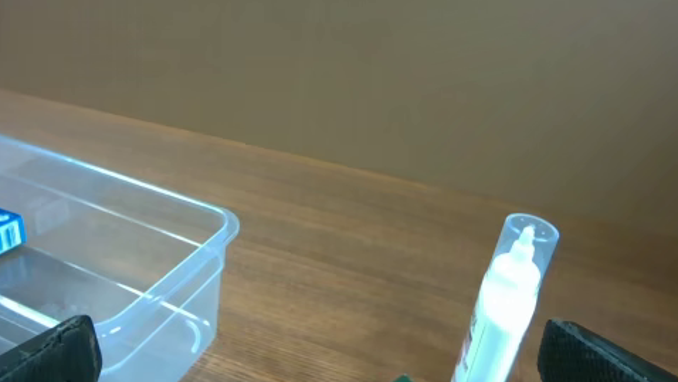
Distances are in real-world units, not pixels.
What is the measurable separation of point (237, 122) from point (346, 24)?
0.213m

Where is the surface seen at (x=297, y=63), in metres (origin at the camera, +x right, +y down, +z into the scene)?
(-0.055, -0.168, 0.599)

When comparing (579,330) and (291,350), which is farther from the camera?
(291,350)

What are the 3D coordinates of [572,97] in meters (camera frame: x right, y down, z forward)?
(0.273, -0.110, 0.537)

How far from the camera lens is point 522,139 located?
0.572m

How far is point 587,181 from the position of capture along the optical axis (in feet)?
1.887

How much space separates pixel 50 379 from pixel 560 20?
56.3cm

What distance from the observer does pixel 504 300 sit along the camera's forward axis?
0.267 meters

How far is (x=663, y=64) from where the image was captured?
49.9 cm

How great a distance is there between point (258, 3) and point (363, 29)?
0.140 m

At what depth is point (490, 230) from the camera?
54.2cm

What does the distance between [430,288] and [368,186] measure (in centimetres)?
20.0

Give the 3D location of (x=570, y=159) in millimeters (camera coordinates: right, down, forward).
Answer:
(286, -39, 569)

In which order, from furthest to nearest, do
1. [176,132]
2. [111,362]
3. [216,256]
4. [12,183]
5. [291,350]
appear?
1. [176,132]
2. [12,183]
3. [291,350]
4. [216,256]
5. [111,362]

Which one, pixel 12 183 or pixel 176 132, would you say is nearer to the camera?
pixel 12 183

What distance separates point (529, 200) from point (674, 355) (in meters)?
0.247

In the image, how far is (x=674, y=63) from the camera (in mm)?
496

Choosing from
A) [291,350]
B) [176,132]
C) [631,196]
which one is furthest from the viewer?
[176,132]

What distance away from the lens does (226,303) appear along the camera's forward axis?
0.376 metres

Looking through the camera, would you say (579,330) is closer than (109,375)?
Yes

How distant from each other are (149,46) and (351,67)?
294mm

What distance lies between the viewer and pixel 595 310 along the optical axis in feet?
1.427

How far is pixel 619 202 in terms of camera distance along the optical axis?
57.8cm
